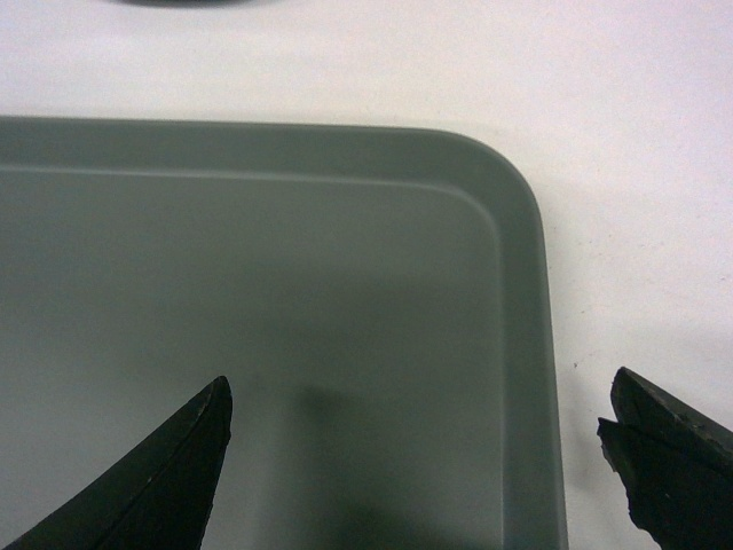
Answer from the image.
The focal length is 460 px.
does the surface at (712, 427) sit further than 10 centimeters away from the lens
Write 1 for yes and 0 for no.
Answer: 0
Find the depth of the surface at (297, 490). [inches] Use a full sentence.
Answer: In camera coordinates, the surface at (297, 490) has a depth of 4.3 inches.
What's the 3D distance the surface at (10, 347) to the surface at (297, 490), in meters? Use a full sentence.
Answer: Taking depth into account, the surface at (10, 347) and the surface at (297, 490) are 0.094 meters apart.
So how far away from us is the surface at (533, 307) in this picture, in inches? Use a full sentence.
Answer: Seen from the camera, the surface at (533, 307) lies at a depth of 4.6 inches.
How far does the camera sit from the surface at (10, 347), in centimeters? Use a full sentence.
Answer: Relative to the camera, the surface at (10, 347) sits at a depth of 13.1 centimeters.
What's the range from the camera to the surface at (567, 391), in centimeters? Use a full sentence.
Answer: The surface at (567, 391) lies at roughly 11.8 centimeters from the camera.
